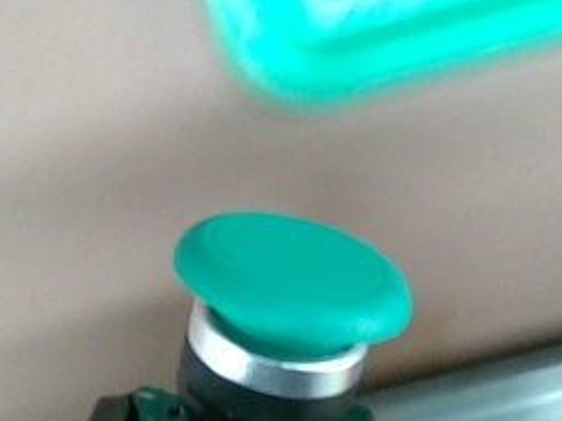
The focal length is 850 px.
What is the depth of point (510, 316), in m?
0.285
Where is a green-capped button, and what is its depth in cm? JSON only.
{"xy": [297, 290], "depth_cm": 13.8}
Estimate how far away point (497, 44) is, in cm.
25.0
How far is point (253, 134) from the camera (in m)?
0.278
